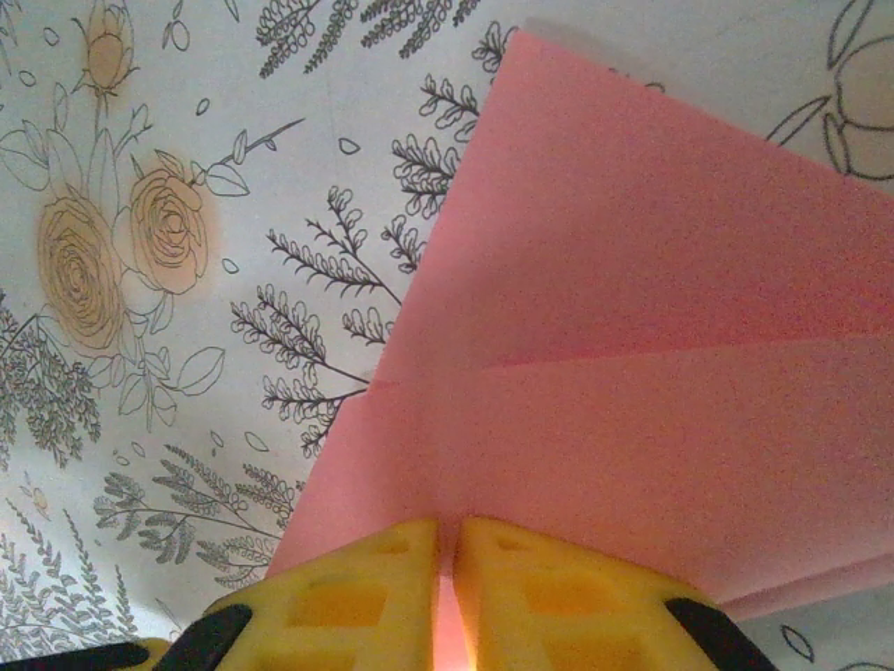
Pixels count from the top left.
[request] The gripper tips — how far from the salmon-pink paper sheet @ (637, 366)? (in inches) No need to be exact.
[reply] Roughly 2 in.
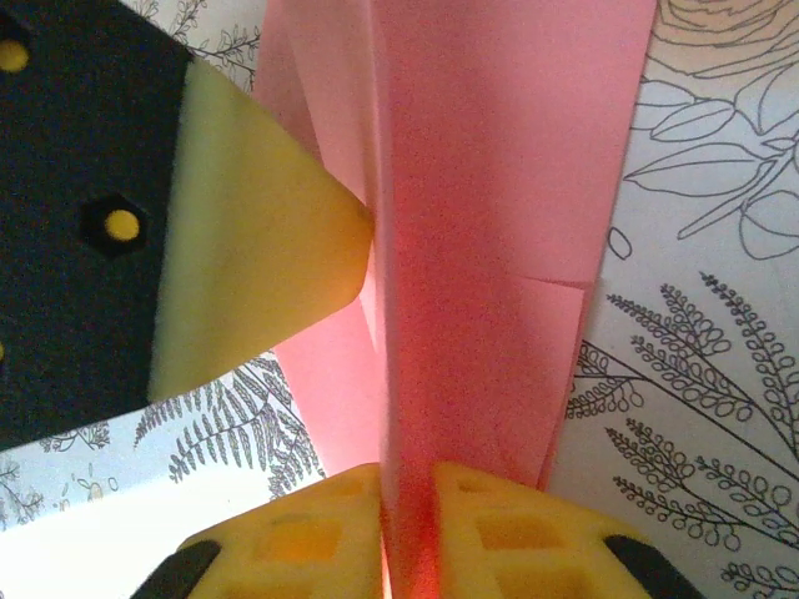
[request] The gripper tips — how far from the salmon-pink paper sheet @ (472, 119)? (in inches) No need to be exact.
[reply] Roughly 3 in.
